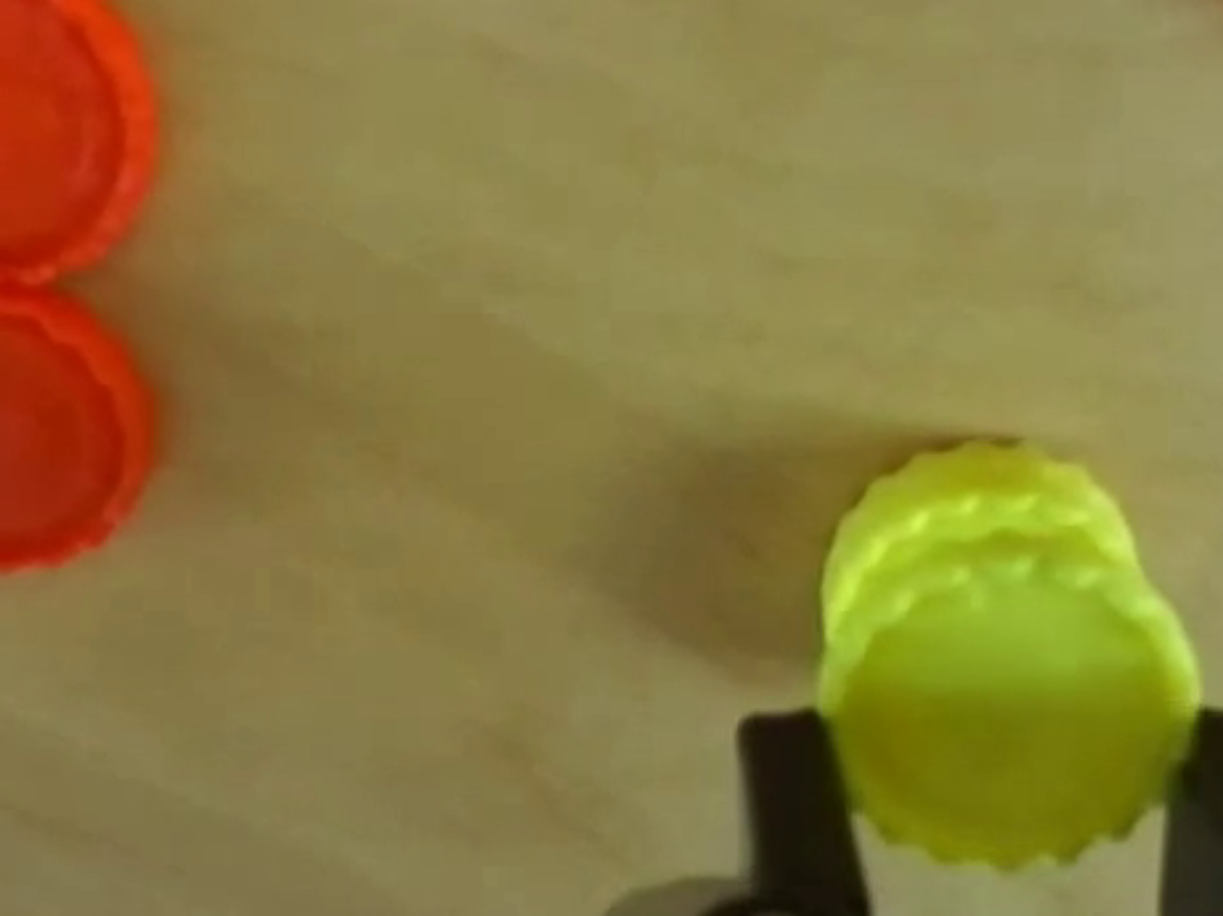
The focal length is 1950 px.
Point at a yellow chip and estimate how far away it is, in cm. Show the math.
Position in the image: (1014, 734)
Edges: (823, 718), (1163, 597)
Size in the image = √((1163 - 823)² + (718 - 597)²) = 361 px
Actual size ≈ 2.9 cm
Depth = focal length · actual size / size in the image = 1950 · 2.9 / 361 = 15.7 cm
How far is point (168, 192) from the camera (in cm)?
18.1
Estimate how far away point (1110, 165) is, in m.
0.178
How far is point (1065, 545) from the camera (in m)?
0.163
